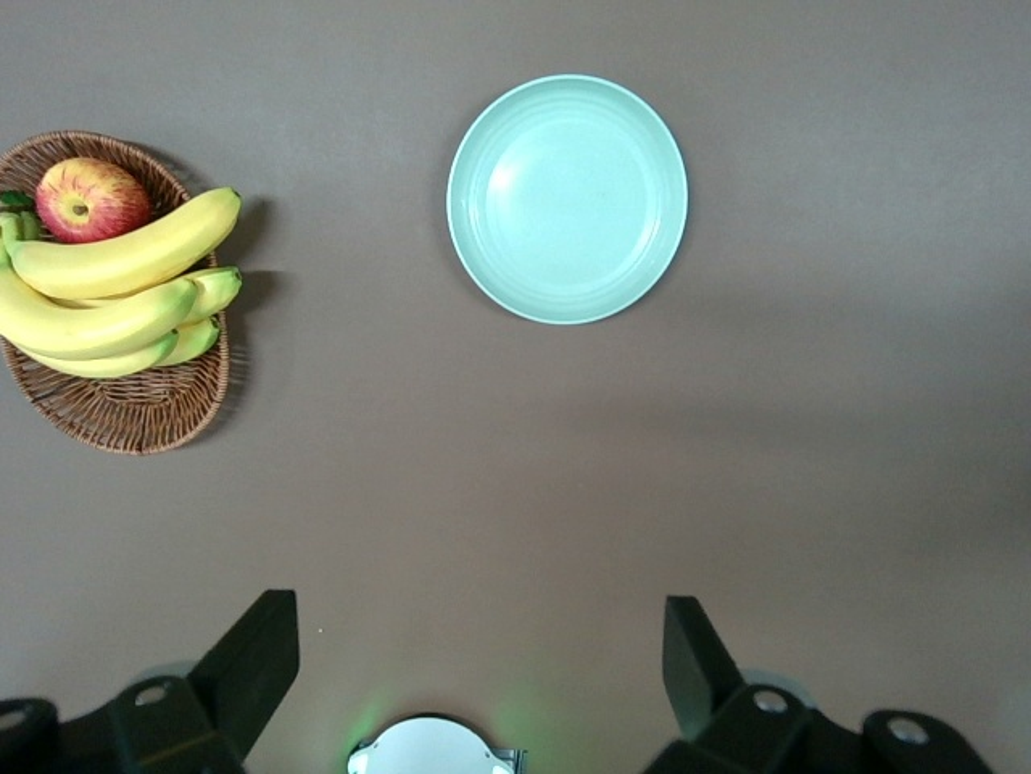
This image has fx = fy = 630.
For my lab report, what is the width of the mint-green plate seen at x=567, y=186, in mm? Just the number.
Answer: 197
